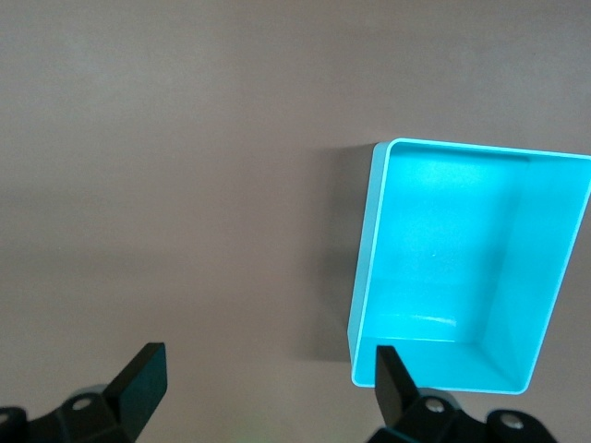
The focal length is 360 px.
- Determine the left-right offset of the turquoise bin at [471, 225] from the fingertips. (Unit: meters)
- Right: 0.267 m
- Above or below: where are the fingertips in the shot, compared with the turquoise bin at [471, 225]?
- Below
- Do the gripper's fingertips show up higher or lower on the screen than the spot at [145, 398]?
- Higher
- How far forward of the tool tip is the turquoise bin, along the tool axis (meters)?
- Approximately 0.355 m
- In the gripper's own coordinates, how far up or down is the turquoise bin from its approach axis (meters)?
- Up: 0.015 m
